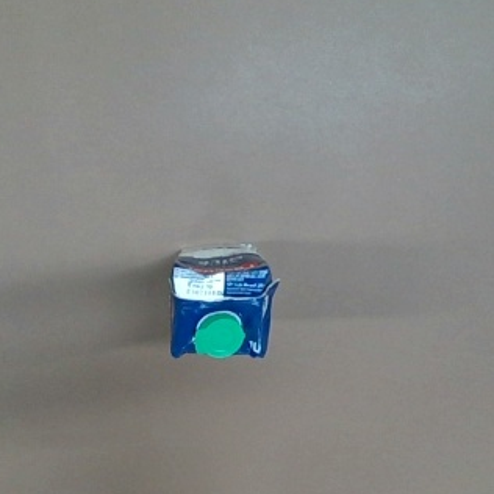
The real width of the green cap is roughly 3 cm.
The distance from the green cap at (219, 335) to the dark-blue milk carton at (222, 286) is 3 cm.
